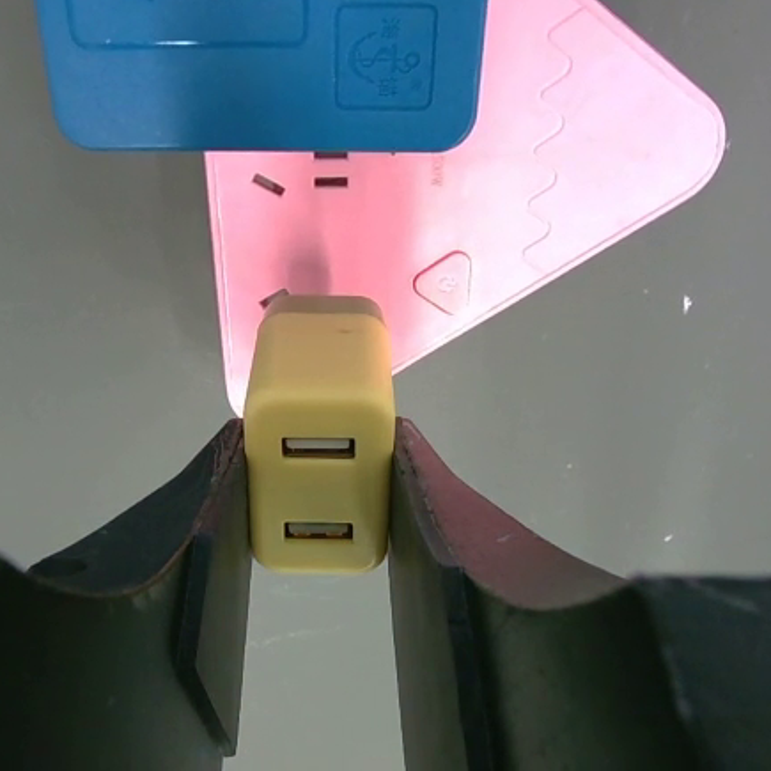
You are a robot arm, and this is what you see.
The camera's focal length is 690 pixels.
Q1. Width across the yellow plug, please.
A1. Somewhere near 2.6 centimetres.

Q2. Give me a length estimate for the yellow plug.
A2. close to 5.4 centimetres

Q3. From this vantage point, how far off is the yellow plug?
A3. The camera is 11.9 centimetres from the yellow plug.

